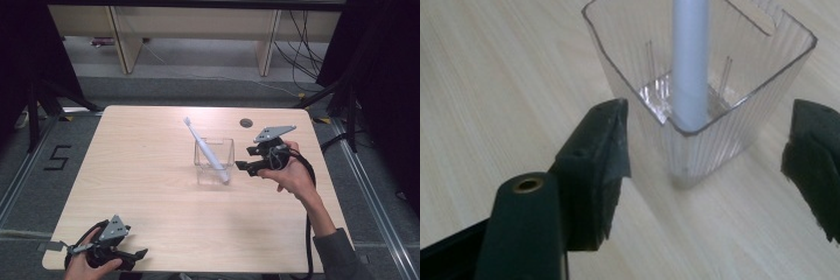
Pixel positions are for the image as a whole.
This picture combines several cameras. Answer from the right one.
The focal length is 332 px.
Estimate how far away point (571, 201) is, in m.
0.070
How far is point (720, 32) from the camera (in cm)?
24.3
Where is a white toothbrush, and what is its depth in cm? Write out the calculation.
Position in the image: (688, 32)
Endpoints: (673, 25), (708, 25)
Apparent size = 708 - 673 = 35 px
Physical size ~ 2.2 cm
Distance from the camera = focal length * physical size / apparent size = 332 * 2.2 / 35 = 20.9 cm
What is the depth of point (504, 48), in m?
0.320
